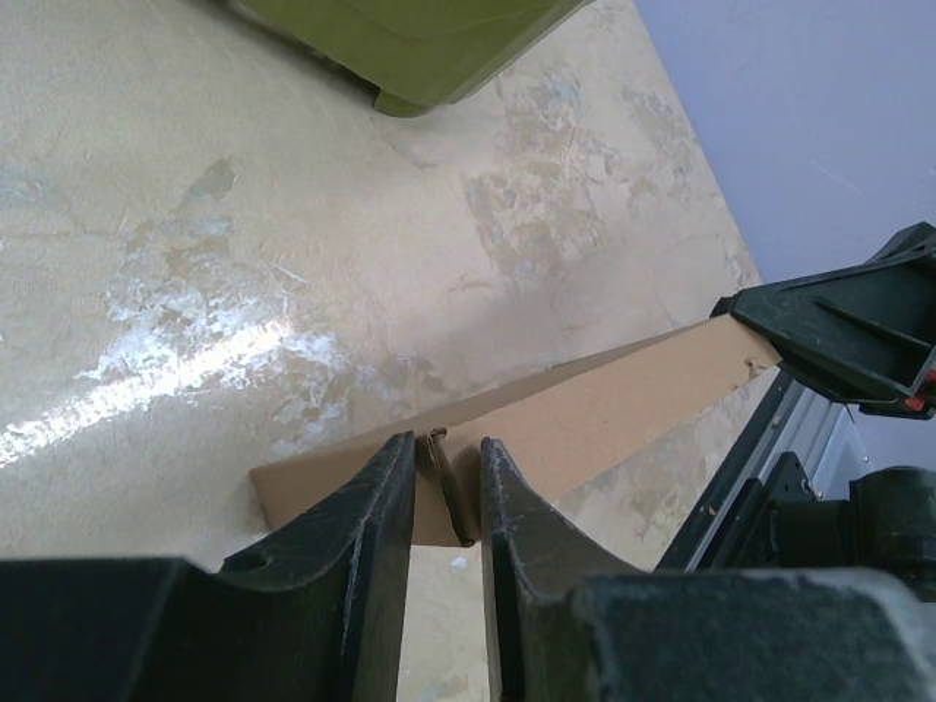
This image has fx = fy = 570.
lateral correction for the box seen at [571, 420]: Right
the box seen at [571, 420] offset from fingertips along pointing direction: 0.9in
